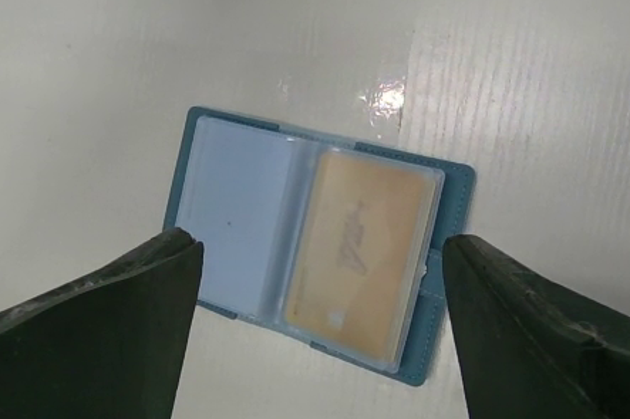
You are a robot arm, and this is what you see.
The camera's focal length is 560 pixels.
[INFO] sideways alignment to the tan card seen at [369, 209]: Right 0.021m
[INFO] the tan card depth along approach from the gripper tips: 0.076m
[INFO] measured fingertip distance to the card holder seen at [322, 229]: 0.125m
